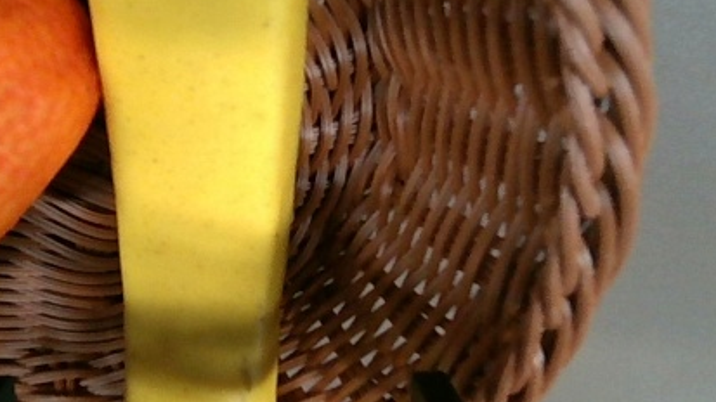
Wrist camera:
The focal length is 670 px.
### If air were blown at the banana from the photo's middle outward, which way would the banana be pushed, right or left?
left

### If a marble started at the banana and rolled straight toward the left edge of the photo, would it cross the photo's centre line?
no

